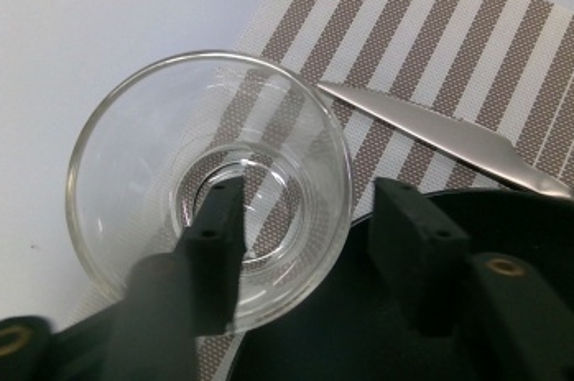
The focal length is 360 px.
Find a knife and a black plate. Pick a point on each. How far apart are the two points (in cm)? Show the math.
Knife: pixel (461, 138), depth ≈ 17.7 cm
Black plate: pixel (342, 339), depth ≈ 16.0 cm
Gap across the image ≈ 11.1 cm
Depth gap = 17.7 − 16.0 = 1.7 cm
Straight-line distance = √(gap across the image² + depth gap²) = √(11.1² + 1.7²) = 11.2 cm
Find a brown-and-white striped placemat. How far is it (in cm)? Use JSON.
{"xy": [477, 51], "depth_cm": 18.7}
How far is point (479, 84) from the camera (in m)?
0.183
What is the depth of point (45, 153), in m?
0.181
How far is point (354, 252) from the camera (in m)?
0.153
